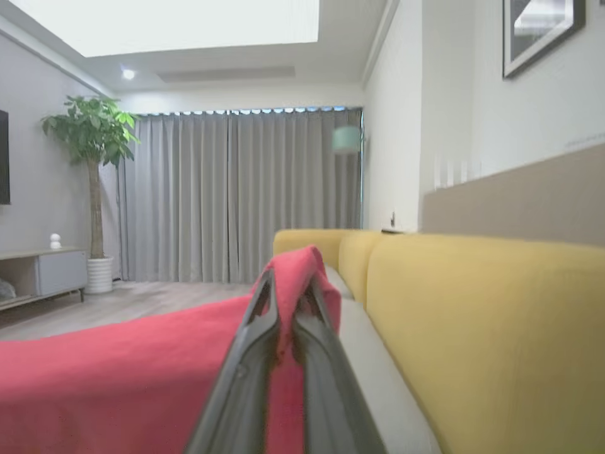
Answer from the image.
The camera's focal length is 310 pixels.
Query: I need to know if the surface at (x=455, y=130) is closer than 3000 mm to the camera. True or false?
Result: true
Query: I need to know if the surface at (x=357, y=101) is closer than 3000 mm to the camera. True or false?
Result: false
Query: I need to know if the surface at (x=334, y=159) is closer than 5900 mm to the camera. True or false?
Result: true
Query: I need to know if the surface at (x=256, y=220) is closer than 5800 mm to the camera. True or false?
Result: true
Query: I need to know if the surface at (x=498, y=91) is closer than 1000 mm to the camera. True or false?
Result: false
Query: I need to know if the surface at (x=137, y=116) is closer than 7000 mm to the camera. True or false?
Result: true
